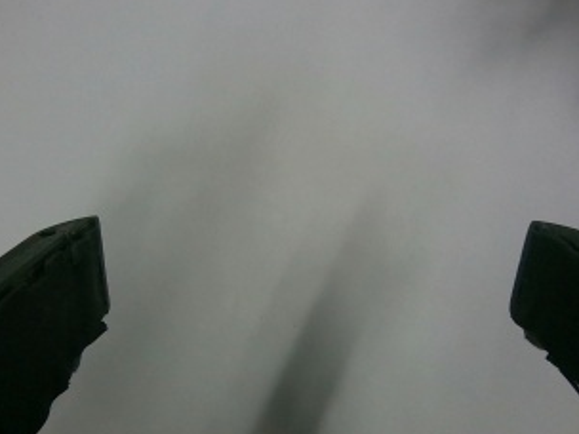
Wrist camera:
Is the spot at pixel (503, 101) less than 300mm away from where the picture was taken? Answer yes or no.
Yes.
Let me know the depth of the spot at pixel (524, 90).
211mm.
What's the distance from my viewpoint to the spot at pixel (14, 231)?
170mm.
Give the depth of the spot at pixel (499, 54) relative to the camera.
218mm.
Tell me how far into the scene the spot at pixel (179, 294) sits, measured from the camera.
167mm.
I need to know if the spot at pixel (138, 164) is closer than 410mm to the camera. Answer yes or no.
Yes.
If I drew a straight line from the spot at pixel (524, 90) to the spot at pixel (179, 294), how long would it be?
193mm.
